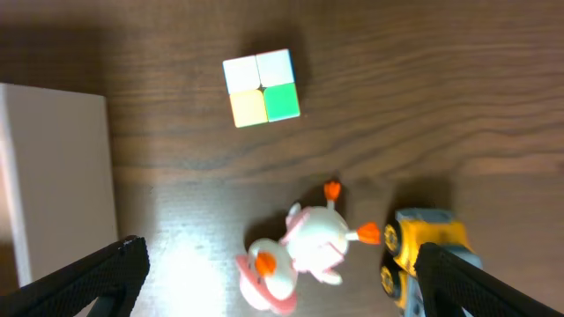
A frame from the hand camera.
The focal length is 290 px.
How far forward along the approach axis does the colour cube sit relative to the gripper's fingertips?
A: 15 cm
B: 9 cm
A: 15 cm
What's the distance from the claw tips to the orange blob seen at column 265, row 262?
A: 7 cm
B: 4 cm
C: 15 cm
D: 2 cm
C: 15 cm
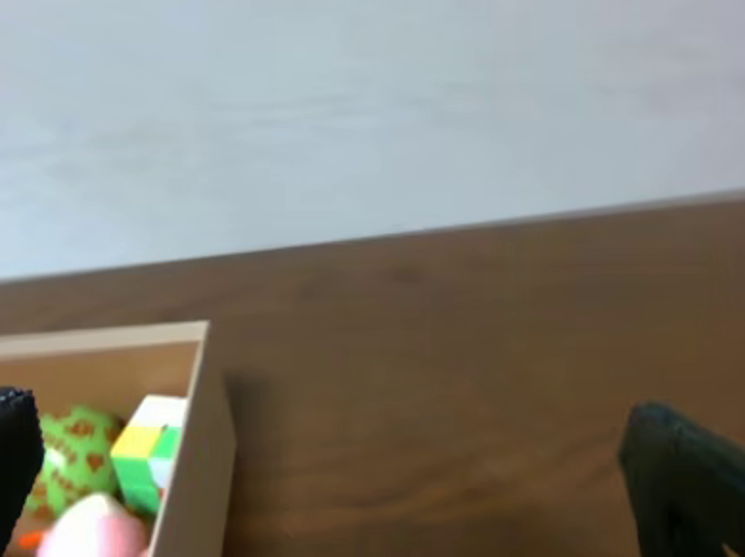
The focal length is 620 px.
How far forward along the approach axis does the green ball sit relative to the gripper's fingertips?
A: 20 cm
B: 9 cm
A: 20 cm
